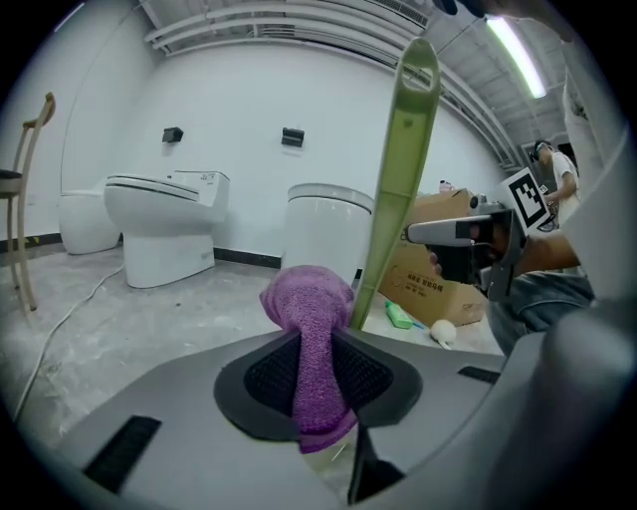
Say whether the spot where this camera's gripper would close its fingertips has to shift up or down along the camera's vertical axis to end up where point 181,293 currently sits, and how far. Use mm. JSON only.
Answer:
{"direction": "down", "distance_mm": 104}

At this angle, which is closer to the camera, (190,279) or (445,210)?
(445,210)

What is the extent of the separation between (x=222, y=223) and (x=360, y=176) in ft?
3.936

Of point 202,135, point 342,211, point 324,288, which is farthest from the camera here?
point 202,135

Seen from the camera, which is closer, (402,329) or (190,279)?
(402,329)

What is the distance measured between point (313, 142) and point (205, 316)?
1336mm

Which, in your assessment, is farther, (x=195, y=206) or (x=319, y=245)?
(x=195, y=206)

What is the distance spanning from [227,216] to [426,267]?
1.368 m

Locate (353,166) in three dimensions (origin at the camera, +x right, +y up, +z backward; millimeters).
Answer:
(321, 748, -1139)

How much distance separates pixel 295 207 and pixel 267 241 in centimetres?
73.9

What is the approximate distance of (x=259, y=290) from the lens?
2.343 feet

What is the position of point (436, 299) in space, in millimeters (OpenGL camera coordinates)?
(565, -206, -578)

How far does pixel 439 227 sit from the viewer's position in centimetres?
14.2

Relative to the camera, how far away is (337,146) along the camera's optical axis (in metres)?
1.089

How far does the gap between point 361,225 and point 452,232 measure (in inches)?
14.16

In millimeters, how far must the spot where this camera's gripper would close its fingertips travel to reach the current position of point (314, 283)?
34

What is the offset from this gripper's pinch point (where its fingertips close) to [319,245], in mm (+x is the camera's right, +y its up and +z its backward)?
(5, 84, -349)

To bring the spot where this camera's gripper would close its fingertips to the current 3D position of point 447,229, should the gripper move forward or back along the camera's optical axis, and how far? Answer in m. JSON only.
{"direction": "forward", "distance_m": 0.025}

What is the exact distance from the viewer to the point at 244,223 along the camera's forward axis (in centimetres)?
109.6

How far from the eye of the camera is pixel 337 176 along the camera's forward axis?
3.735ft

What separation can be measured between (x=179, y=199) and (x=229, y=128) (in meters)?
0.950

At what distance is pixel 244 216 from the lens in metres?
1.087

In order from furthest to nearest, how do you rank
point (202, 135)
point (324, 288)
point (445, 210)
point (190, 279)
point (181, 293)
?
point (202, 135) → point (190, 279) → point (445, 210) → point (181, 293) → point (324, 288)

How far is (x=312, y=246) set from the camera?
463 millimetres

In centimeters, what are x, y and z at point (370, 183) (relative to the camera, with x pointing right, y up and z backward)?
(47.7, 62.2, -118.7)

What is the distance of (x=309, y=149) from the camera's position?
41.93 inches

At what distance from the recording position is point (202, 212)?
657 millimetres
